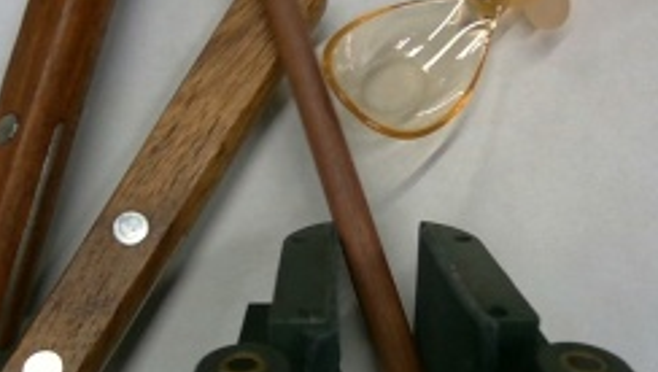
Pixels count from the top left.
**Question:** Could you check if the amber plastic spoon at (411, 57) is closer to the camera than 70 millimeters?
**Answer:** No

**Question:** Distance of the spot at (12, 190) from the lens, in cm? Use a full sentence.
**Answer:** The camera sees the spot at (12, 190) at a depth of 10.0 centimeters.

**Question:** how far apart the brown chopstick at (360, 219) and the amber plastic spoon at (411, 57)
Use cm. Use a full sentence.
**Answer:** The brown chopstick at (360, 219) and the amber plastic spoon at (411, 57) are 4.8 centimeters apart.

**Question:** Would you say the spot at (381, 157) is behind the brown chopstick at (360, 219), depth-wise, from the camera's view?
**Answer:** Yes

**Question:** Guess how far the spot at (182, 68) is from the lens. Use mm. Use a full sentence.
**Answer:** The spot at (182, 68) lies at roughly 124 millimeters from the camera.

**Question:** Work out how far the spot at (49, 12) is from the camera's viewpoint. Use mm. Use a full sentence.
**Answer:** The z-distance from the camera to the spot at (49, 12) is 112 millimeters.

